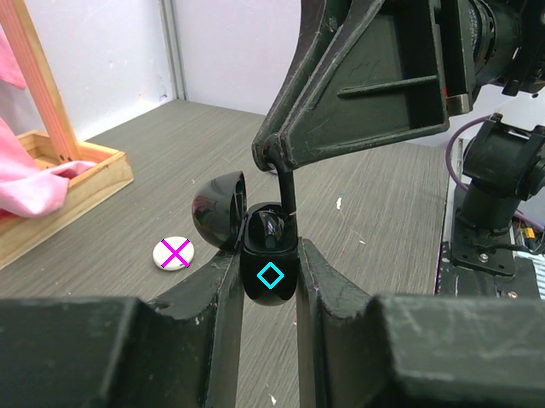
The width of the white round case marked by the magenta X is 5 cm.
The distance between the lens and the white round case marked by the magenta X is 41 cm.
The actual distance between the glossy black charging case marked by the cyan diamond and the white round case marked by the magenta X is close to 32 cm.
